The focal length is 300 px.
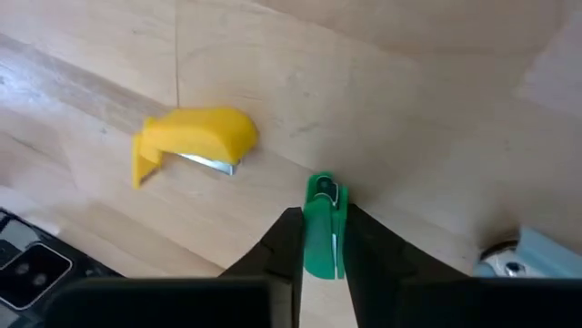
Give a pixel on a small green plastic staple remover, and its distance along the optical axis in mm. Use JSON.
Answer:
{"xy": [322, 224], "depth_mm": 93}

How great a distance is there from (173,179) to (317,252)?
0.075 metres

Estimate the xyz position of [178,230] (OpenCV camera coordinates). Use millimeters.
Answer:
(-59, 34, 154)

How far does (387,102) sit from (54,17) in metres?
0.123

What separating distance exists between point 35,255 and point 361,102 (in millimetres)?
283

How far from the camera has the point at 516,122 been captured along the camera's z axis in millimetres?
73

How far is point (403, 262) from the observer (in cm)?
6.4

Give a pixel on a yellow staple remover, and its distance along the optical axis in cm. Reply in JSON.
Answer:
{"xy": [190, 144], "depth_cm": 9.8}

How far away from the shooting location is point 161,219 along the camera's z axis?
0.154 metres

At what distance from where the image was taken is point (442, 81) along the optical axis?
0.242 ft

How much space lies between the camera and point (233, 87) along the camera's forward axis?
96 mm

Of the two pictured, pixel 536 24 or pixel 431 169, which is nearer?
pixel 536 24

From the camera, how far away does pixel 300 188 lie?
0.357 feet

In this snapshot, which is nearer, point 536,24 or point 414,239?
point 536,24

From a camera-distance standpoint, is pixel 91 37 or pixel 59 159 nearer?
pixel 91 37

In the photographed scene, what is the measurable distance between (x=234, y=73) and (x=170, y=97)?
3.0 centimetres

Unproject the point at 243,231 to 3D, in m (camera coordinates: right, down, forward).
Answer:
(-0.022, 0.030, 0.135)

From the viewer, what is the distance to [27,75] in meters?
0.131

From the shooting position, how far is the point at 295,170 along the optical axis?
0.346 feet
